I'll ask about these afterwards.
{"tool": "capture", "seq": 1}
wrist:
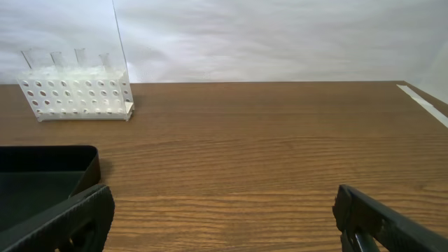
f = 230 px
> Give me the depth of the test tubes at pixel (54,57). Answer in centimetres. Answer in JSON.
{"answer_cm": 55.8}
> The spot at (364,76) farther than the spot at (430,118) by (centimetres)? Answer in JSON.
{"answer_cm": 15.8}
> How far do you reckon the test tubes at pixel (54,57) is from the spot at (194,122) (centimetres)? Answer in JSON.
{"answer_cm": 40.9}
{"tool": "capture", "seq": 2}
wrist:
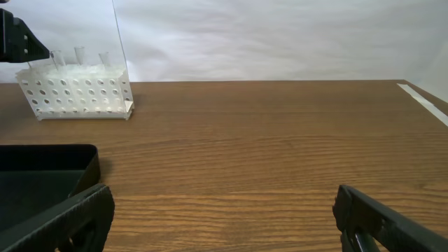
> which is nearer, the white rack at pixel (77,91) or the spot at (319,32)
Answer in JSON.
{"answer": "white rack at pixel (77,91)"}
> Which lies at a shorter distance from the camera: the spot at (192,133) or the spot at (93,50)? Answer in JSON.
{"answer": "spot at (192,133)"}
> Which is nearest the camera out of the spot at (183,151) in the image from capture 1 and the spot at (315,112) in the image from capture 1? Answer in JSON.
{"answer": "spot at (183,151) in the image from capture 1"}
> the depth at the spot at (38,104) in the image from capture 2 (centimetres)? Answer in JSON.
{"answer_cm": 42.7}
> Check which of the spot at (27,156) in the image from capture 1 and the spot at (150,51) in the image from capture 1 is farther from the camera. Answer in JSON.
{"answer": "spot at (150,51) in the image from capture 1"}
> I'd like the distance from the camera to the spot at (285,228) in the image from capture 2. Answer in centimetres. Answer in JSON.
{"answer_cm": 27.0}
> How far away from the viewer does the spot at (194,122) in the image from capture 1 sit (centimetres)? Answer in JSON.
{"answer_cm": 45.6}
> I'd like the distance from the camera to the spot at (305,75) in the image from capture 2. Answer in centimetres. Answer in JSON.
{"answer_cm": 63.4}
